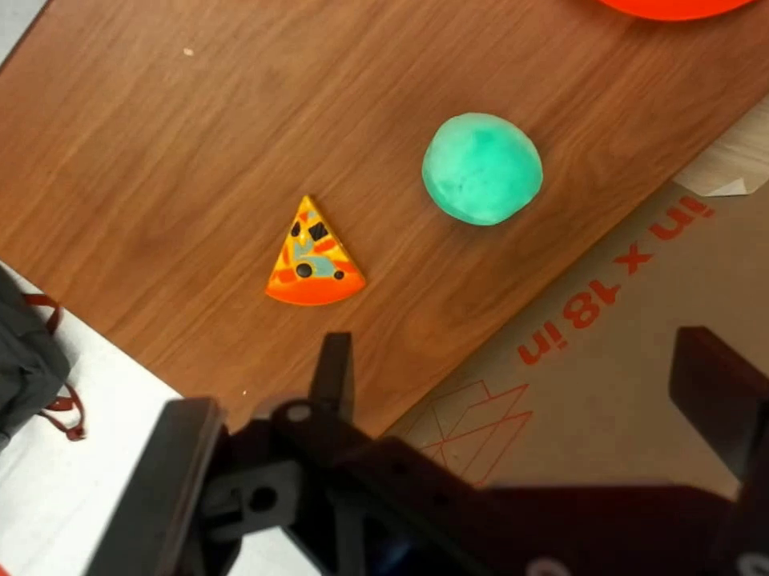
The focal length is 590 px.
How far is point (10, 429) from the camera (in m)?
1.238
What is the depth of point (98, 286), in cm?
40.4
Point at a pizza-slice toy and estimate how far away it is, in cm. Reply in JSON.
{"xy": [316, 278], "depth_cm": 38.7}
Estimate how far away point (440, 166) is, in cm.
33.5
